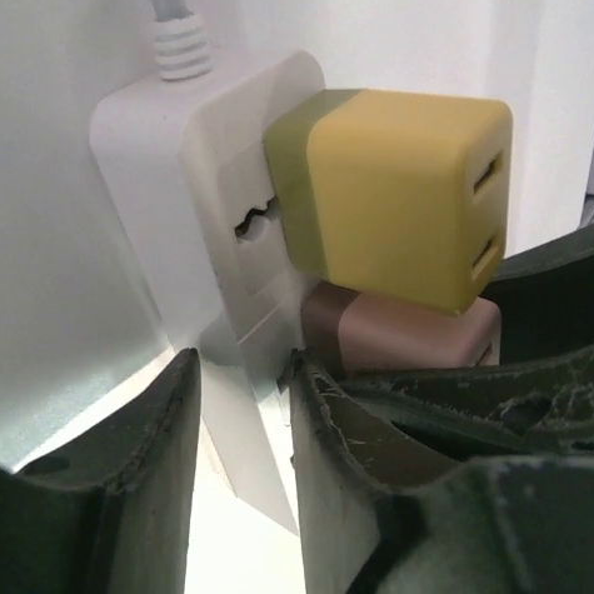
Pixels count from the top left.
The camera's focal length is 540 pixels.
**i need the depth for the white power strip
(A) 101 mm (B) 174 mm**
A

**Check whether the width of the yellow plug is under 70 mm.
(A) Yes (B) No**
A

